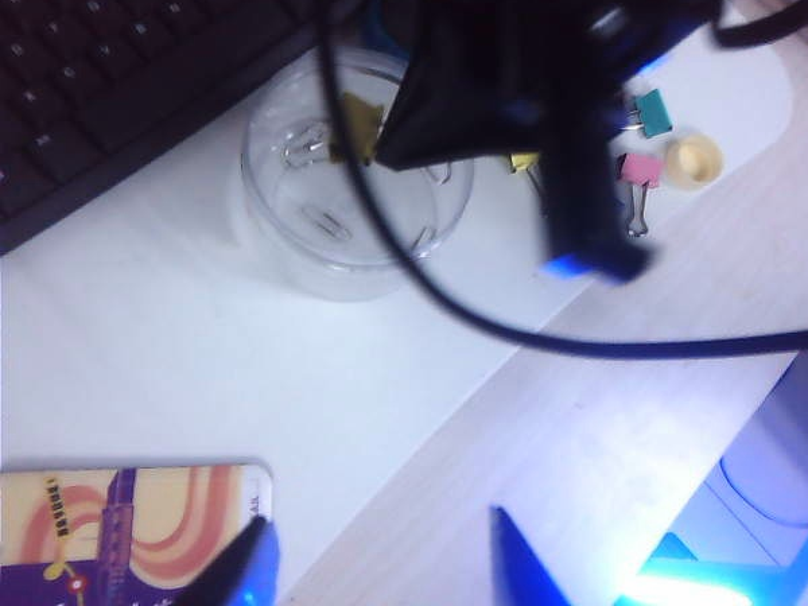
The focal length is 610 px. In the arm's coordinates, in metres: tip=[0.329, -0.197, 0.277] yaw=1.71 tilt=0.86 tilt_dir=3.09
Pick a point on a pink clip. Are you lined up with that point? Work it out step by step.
Pink clip: pixel (641, 169)
Spot straight below the gripper: (322, 503)
Gap right in the image ≈ 0.172 m
Gap up in the image ≈ 0.195 m
Image right, in the arm's axes = (cos(yaw), sin(yaw)) = (cos(1.71), sin(1.71)) = (-0.139, 0.990)
Image up, in the arm's axes = (-sin(yaw), cos(yaw)) = (-0.990, -0.139)
Move = gap right × image right + gap up × image up = 0.172 × (-0.139, 0.990) + 0.195 × (-0.990, -0.139) = (-0.217, 0.143) m
Target = tip + move = (0.329, -0.197) + (-0.217, 0.143) = (0.112, -0.054) m
Distance to move = √((-0.217)² + 0.143²) = 0.260 m
Lined up (within 0.02 m)? 0.260 ≥ 0.02, so no
